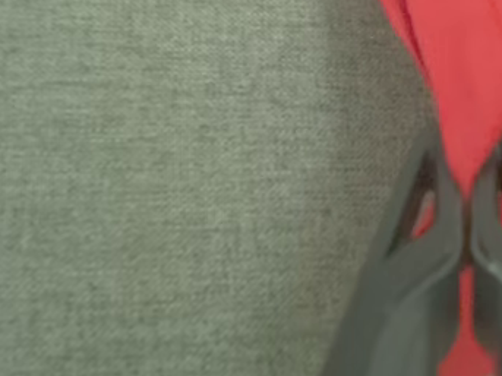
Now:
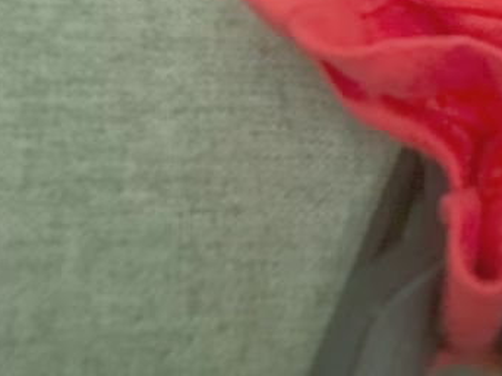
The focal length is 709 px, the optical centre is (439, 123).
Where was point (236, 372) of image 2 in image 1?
[268, 4]
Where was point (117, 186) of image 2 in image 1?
out of view
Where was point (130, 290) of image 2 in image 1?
out of view
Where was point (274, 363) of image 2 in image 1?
[290, 2]
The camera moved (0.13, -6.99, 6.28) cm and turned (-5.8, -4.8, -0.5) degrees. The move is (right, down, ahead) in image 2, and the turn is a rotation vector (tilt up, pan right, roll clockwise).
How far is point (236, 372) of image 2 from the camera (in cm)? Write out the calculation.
Match in image 1: (268, 4)
Lens distortion: small
Corrected for the turn = (268, 4) rotated by (5.8, 4.8, 0.5) degrees = (328, -70)
Disparity in y = -70 − 372 = -442 px
Pixels from centre = -70 − 123 = -193 px
Depth = (focal length × move down − pixels from centre × move ahead) / disparity = (709 × (-6.99) − (-193) × 6.28) / (-442) = (-4955.91 − (-1212.04)) / (-442) = -3743.87 / (-442) = 8.5 cm
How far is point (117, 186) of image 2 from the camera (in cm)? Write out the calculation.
Match in image 1: out of view, so can't triangulate
Depth by eye ≈ 8.8 cm
